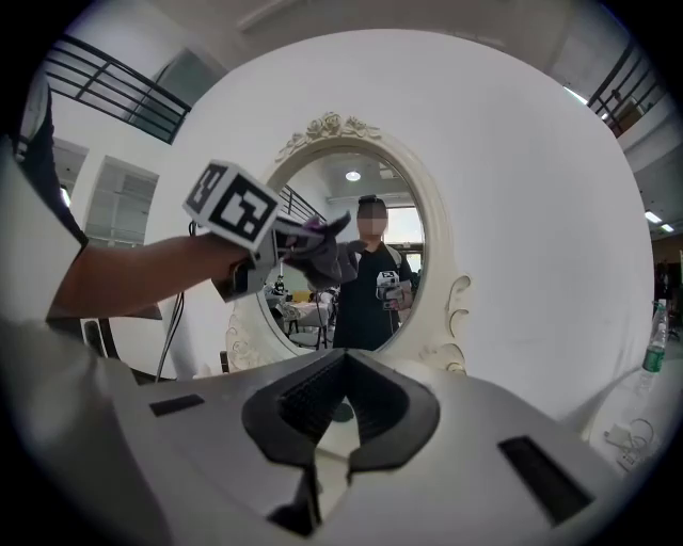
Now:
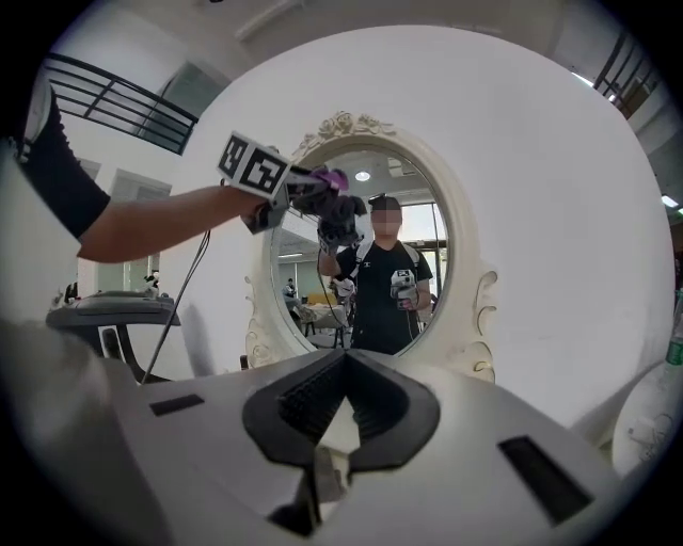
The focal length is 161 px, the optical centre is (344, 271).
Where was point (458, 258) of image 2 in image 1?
[432, 262]
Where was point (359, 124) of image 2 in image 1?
[346, 126]
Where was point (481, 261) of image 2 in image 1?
[455, 266]
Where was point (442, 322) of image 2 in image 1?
[414, 324]
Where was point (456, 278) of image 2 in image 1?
[429, 282]
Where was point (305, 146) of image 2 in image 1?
[292, 145]
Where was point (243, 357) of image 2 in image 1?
[223, 353]
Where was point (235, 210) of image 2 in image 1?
moved
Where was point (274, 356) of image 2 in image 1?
[253, 353]
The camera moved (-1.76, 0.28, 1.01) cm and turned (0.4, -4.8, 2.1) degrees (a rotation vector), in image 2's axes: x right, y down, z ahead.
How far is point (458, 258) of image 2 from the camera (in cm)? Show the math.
Match in image 1: (432, 262)
Lens distortion: too large to triangulate
Estimated depth ≈ 24.8 cm
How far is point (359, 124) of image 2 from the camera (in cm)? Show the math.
Match in image 1: (346, 126)
Lens distortion: too large to triangulate
Estimated depth ≈ 31.9 cm
